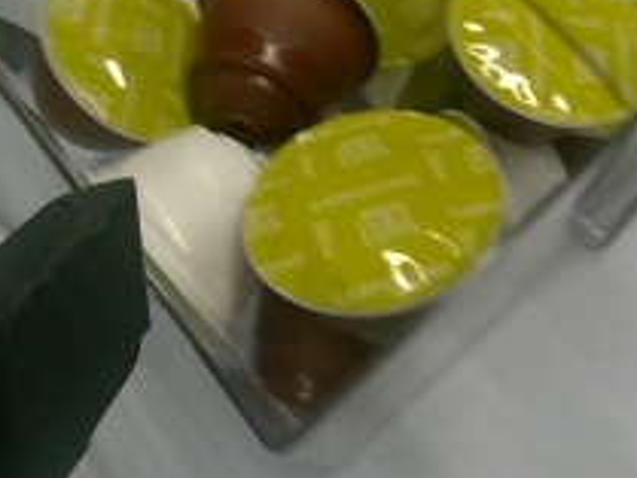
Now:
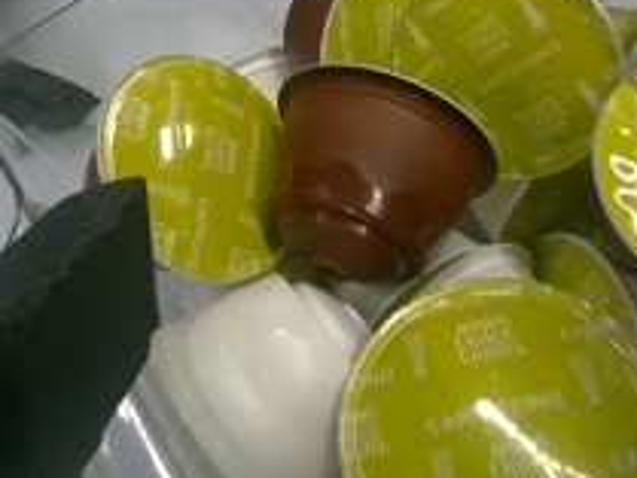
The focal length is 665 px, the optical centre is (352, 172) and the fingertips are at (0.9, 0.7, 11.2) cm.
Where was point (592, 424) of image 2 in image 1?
[439, 193]
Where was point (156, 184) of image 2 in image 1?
[92, 57]
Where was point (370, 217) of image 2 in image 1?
[272, 70]
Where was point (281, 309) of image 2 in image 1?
[198, 145]
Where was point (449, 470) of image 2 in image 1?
[328, 232]
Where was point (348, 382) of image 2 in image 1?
[252, 189]
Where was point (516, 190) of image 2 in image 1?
[401, 75]
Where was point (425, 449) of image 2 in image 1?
[310, 222]
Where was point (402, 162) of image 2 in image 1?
[296, 27]
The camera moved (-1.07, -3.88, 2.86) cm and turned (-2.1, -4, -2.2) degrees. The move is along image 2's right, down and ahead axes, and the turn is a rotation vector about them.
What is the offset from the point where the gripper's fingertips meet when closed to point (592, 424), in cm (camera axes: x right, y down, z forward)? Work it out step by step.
Match in image 1: (439, 193)
Lens distortion: small
Corrected for the turn = (439, 193) rotated by (2.1, 4, 2.2) degrees = (486, 173)
Parallax in y = 173 − 424 = -251 px
Pixels from centre = 173 − 172 = 1 px
Depth = (focal length × move down − pixels from centre × move ahead) / parallax = (665 × (-3.88) − 1 × 2.86) / (-251) = (-2580.2 − 2.86) / (-251) = -2583.06 / (-251) = 10.3 cm
Right of the camera = (x − centre x) × depth / focal length = (592 − 352) × 10.3 / 665 = 3.7 cm
Down from the camera = (y − centre y) × depth / focal length = (424 − 172) × 10.3 / 665 = 3.9 cm
From the fingertips = (right, down, depth) − fingertips = (3.7, 3.9, 10.3) − (0.9, 0.7, 11.2) = (2.8, 3.2, -0.9) cm
Between the fingers? no
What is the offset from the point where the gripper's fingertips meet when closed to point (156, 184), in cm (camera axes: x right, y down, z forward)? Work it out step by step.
Match in image 1: (92, 57)
Lens distortion: small
Corrected for the turn = (92, 57) rotated by (2.1, 4, 2.2) degrees = (147, 26)
Parallax in y = 26 − 184 = -158 px
Pixels from centre = 26 − 172 = -146 px
Depth = (focal length × move down − pixels from centre × move ahead) / parallax = (665 × (-3.88) − (-146) × 2.86) / (-158) = (-2580.2 − (-417.56)) / (-158) = -2162.64 / (-158) = 13.7 cm
Right of the camera = (x − centre x) × depth / focal length = (156 − 352) × 13.7 / 665 = -4.0 cm
Down from the camera = (y − centre y) × depth / focal length = (184 − 172) × 13.7 / 665 = 0.2 cm
From the fingertips = (right, down, depth) − fingertips = (-4.0, 0.2, 13.7) − (0.9, 0.7, 11.2) = (-4.9, -0.5, 2.5) cm
Between the fingers? no
